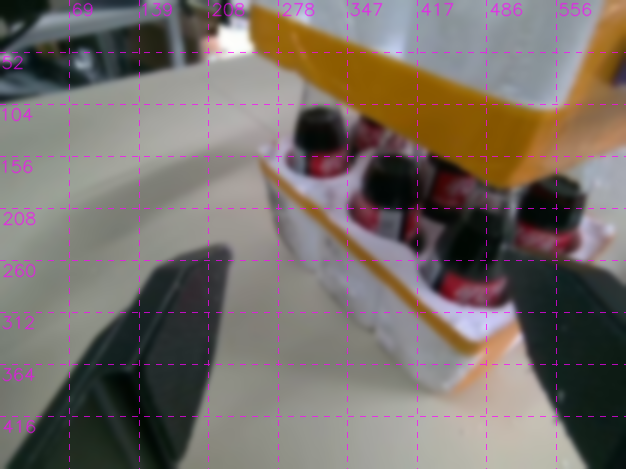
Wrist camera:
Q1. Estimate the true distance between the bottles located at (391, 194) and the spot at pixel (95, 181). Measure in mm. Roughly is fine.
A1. 383

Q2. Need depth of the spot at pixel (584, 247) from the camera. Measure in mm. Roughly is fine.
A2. 267

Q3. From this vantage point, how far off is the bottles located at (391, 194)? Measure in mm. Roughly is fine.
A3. 266

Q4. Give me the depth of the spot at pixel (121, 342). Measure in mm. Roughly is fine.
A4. 60

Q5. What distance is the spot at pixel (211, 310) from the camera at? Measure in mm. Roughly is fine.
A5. 87

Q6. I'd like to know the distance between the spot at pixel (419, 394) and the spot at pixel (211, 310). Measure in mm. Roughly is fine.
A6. 246

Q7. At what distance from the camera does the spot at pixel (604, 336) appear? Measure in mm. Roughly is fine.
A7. 65

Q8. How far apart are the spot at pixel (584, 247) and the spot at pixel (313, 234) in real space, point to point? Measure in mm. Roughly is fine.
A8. 196

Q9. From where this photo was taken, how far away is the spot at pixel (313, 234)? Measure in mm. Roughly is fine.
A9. 323

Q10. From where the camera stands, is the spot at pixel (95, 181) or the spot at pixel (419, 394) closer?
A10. spot at pixel (419, 394)

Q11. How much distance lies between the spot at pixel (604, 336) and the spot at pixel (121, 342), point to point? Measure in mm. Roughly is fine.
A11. 79

